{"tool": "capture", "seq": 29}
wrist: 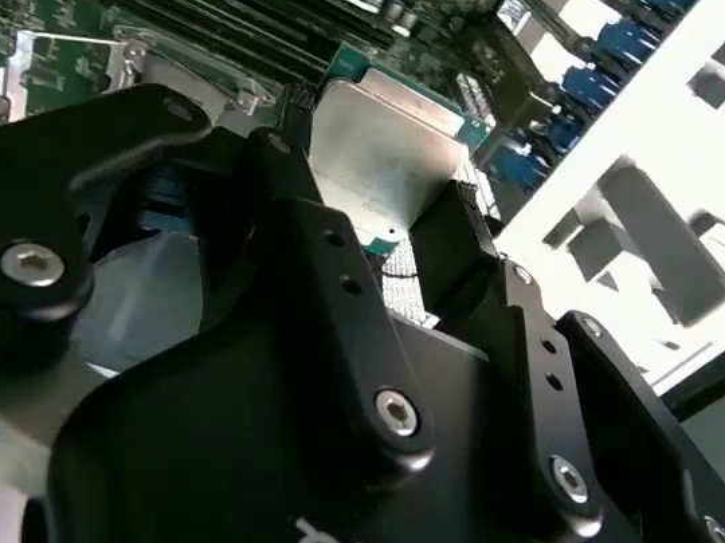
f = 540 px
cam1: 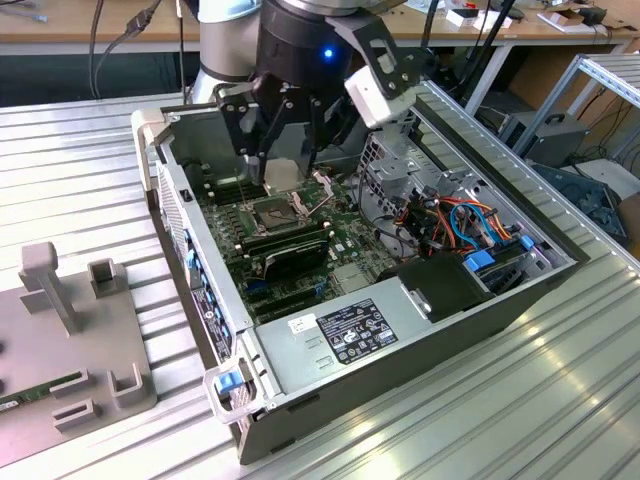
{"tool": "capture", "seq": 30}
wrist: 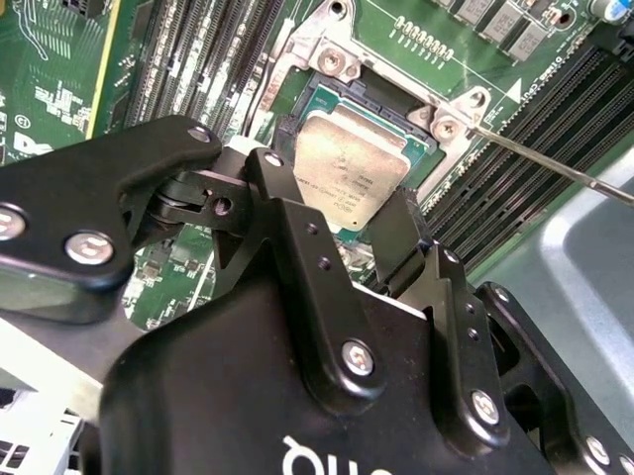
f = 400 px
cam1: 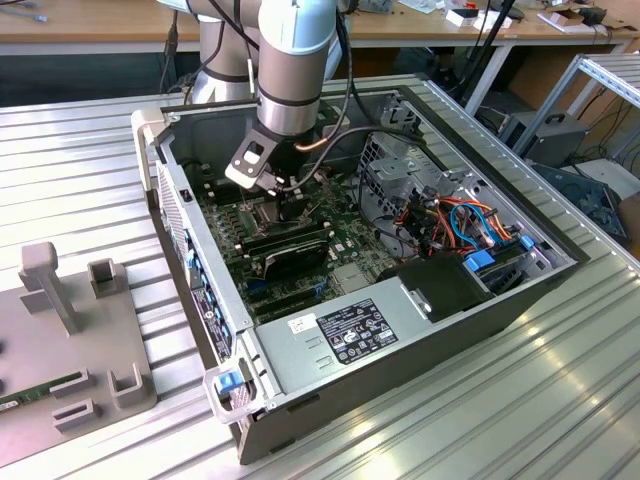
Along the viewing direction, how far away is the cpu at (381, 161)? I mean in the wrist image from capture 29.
About 151 mm.
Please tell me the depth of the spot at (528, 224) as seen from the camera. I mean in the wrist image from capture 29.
About 218 mm.
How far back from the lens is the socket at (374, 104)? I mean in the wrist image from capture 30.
About 136 mm.
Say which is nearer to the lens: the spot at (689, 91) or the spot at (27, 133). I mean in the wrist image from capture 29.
The spot at (27, 133).
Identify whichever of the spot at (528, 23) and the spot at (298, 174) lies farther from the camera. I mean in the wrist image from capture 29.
The spot at (528, 23).
